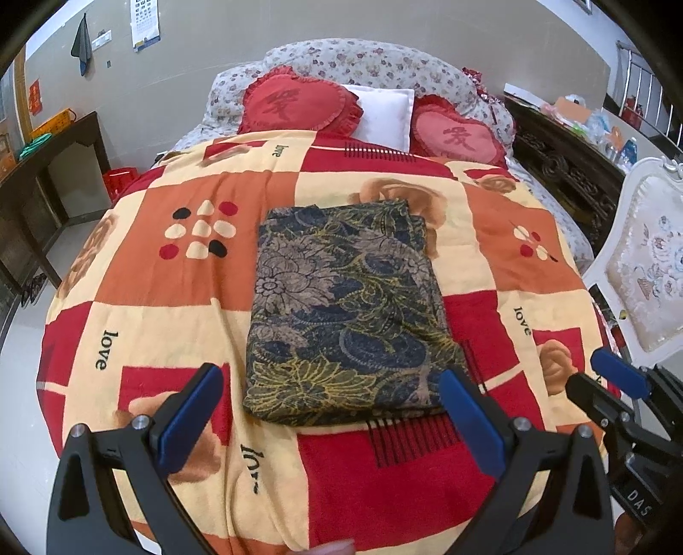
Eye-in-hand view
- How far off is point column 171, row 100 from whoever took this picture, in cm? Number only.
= 93.1
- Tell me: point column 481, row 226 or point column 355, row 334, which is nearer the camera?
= point column 355, row 334
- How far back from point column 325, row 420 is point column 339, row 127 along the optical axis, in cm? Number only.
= 45.3
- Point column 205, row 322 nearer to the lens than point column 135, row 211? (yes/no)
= Yes.
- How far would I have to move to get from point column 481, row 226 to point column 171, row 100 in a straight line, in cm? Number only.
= 154.8
